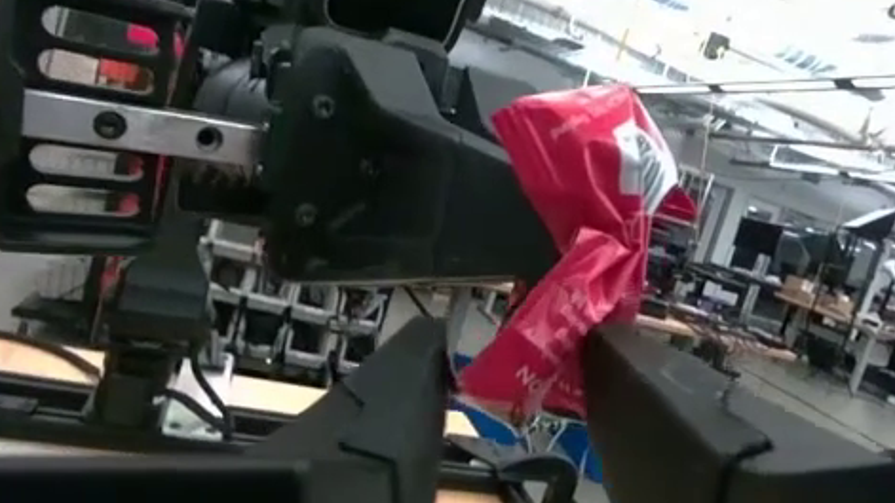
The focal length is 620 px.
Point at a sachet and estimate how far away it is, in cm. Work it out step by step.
Pixel: (591, 166)
Edge pixels: (561, 411), (604, 85)
Span in pixels = √((604 − 561)² + (411 − 85)²) = 329 px
Real span ≈ 5.6 cm
Depth = focal length × real span ÷ span in pixels = 620 × 5.6 ÷ 329 = 10.6 cm
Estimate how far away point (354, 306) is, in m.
2.26
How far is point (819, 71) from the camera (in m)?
4.81
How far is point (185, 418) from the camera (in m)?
0.55
